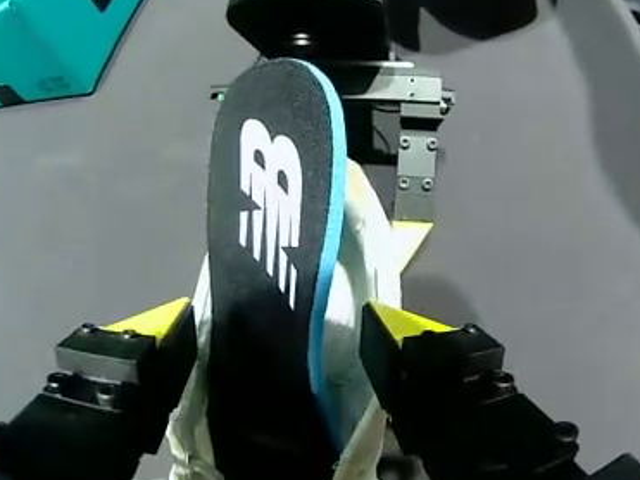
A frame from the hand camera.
- Estimate the distance from the camera to pixel (523, 102).
1) 24.5 centimetres
2) 15.3 centimetres
- 1)
- How far from the camera would you say pixel (66, 49) is?
1) 45.6 centimetres
2) 13.6 centimetres
3) 7.4 centimetres
4) 24.9 centimetres
- 4)
- Which of the two, pixel (478, 385) or pixel (439, 80), is further from the camera?
1) pixel (439, 80)
2) pixel (478, 385)
- 1)
- I need to know: is pixel (154, 223) over 10 centimetres from the camera?
1) No
2) Yes
- 2)
